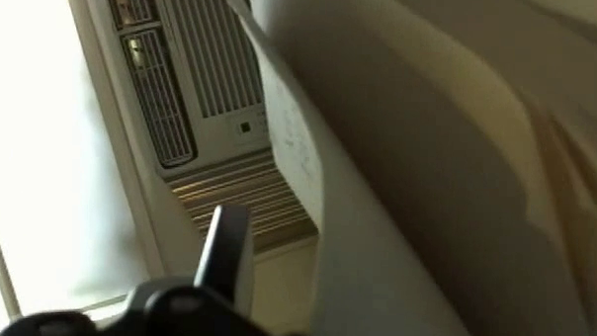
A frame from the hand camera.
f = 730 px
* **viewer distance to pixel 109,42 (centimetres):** 108.8
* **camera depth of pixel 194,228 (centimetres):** 113.6
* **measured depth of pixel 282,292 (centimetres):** 116.7
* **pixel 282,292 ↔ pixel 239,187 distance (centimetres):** 18.2
